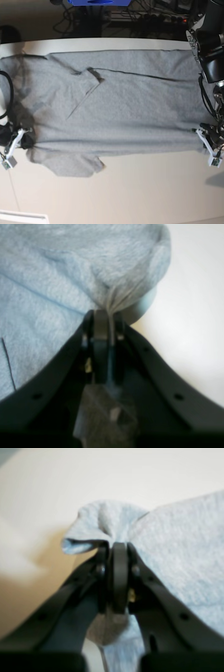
Pixel (12, 328) — depth?
Roughly 17.1 cm.
How much distance separates the camera from pixel (159, 373)?
Roughly 6.9 cm.
Determine whether pixel (26, 370) is positioned at a distance of less than 10 cm from the camera. Return a boolean.
False
